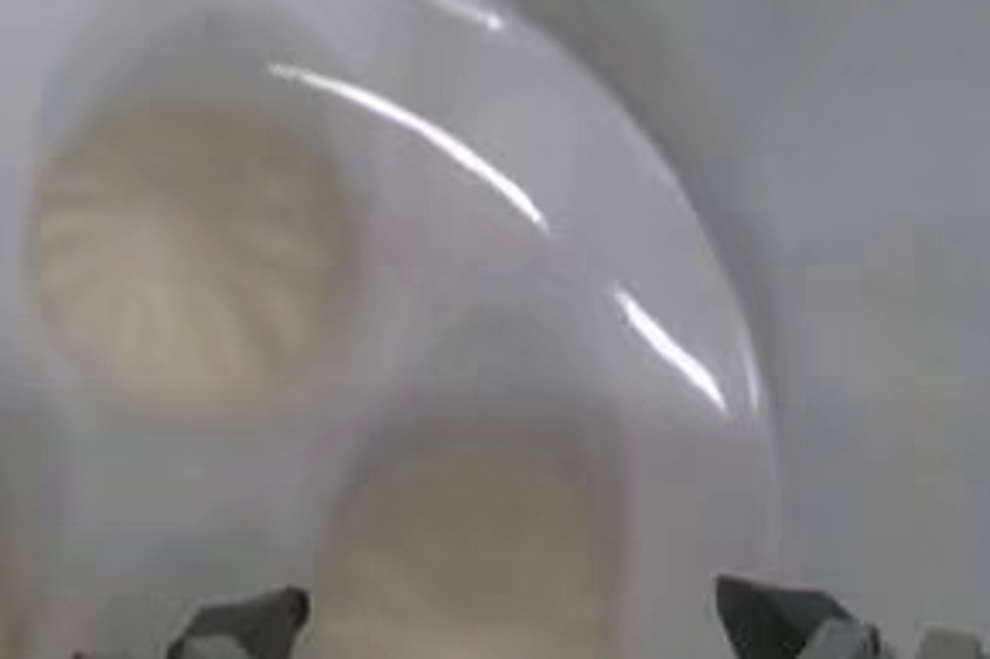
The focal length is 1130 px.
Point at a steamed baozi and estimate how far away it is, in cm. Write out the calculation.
Position in the image: (199, 257)
Opposite edges: (32, 256), (349, 256)
Size in the image = 349 - 32 = 317 px
Real size ≈ 7.6 cm
Depth = focal length · real size / size in the image = 1130 · 7.6 / 317 = 27.1 cm
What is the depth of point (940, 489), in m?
0.33
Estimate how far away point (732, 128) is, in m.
0.34
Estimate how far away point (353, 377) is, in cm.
30.5
